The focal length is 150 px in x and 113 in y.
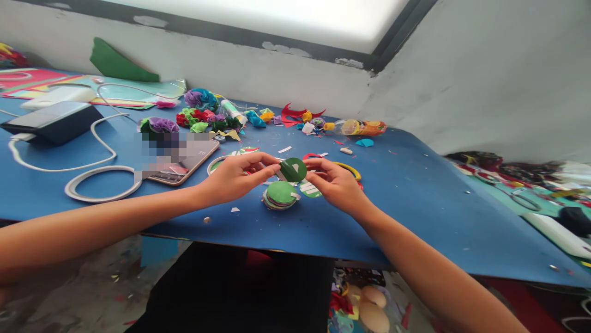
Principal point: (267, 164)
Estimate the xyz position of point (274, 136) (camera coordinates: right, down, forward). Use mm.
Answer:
(21, -106, 416)

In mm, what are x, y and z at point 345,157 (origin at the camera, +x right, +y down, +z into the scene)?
(210, -27, 392)

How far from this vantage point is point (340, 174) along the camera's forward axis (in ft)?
0.667

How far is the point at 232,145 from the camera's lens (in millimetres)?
356

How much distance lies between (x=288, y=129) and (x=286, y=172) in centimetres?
30.2

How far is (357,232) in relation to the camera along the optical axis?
0.234 metres

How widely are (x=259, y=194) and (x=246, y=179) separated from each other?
0.106 metres

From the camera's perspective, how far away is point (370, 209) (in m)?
0.191

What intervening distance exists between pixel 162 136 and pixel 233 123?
0.187 m

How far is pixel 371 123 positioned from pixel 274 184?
43.2cm

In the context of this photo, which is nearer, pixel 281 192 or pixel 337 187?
pixel 337 187

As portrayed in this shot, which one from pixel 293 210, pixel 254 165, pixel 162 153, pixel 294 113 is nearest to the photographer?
pixel 254 165

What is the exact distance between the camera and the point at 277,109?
1.836 ft

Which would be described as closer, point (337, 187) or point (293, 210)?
point (337, 187)

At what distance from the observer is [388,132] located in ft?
1.852

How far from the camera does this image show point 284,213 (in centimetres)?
24.7

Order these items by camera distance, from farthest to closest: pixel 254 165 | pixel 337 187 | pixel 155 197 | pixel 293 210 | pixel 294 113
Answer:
1. pixel 294 113
2. pixel 293 210
3. pixel 254 165
4. pixel 337 187
5. pixel 155 197

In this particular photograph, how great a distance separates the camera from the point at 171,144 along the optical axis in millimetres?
376

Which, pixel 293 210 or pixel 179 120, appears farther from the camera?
pixel 179 120

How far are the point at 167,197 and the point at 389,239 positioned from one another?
0.921 ft

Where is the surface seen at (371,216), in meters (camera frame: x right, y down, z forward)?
(0.135, 0.089, 0.189)

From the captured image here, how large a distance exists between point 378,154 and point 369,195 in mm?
215

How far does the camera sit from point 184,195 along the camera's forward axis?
0.167 m
